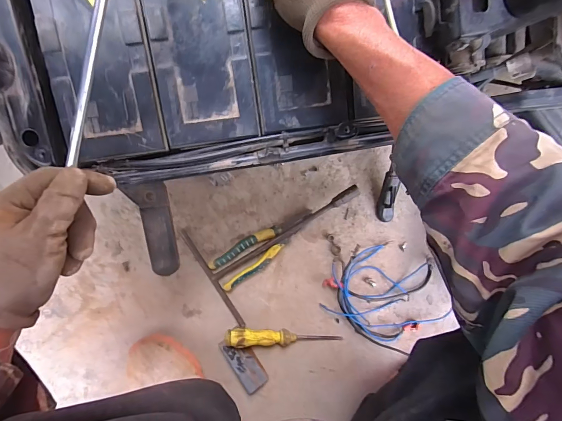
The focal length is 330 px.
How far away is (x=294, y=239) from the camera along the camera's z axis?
0.589m

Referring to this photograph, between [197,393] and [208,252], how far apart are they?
21.4cm

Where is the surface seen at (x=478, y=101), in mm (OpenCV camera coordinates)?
(146, -81, 246)

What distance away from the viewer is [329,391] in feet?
1.946

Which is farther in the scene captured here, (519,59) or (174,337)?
(174,337)

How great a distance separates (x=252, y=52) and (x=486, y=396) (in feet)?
1.163

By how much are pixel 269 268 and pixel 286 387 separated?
0.214 meters

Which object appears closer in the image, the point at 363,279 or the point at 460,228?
the point at 460,228

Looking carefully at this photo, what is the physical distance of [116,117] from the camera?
13.35 inches

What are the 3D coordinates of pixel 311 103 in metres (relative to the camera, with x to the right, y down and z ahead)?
(0.033, -0.117, 0.361)

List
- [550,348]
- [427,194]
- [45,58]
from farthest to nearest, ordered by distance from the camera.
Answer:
[45,58], [427,194], [550,348]

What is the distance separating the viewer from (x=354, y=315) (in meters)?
0.581

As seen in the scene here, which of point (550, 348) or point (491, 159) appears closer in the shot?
point (550, 348)

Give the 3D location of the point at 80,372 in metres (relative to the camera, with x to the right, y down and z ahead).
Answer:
(-0.333, 0.270, 0.554)

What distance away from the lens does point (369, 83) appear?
11.12 inches

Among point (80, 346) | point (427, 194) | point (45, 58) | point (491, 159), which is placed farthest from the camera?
point (80, 346)

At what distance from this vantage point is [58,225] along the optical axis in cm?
27.0

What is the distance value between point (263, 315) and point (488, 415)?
0.405 meters

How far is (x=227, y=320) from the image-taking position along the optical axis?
0.575m

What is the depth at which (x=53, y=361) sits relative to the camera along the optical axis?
553 mm

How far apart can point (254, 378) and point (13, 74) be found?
0.528 meters

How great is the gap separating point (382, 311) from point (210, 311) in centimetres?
31.2

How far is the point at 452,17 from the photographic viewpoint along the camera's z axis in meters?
0.333
